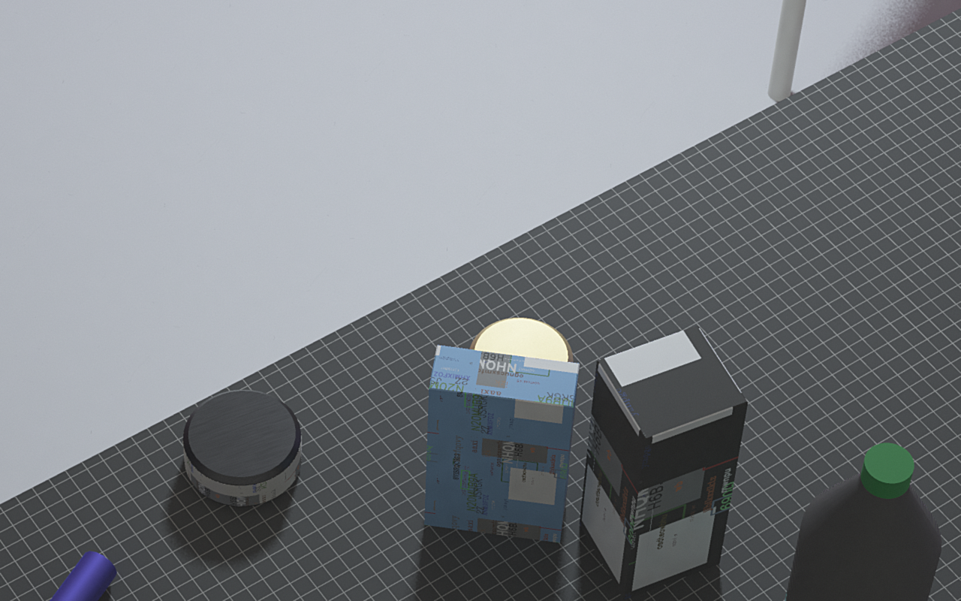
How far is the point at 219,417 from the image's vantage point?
81.72 inches

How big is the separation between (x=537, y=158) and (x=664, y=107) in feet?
0.592

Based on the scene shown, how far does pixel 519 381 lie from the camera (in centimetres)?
194.6

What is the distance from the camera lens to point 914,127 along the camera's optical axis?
232.7cm

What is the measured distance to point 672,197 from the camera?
7.449ft

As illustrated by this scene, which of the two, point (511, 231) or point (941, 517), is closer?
point (941, 517)

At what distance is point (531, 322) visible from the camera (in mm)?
2045

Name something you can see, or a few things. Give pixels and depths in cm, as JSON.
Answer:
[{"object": "can", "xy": [242, 448], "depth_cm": 205.9}]

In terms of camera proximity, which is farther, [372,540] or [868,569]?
[372,540]

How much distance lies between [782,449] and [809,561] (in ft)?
1.136

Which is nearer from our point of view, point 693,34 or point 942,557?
point 942,557

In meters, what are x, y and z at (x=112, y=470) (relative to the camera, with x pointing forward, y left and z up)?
(2.086, 0.266, -0.123)

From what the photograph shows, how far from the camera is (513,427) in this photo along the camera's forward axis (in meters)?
1.960

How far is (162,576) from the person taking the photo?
2030mm

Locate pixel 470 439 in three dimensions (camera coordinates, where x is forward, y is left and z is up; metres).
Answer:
(1.978, 0.007, -0.096)

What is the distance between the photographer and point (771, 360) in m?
2.171

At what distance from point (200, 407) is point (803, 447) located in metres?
0.443

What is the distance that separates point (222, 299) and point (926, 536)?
1647mm
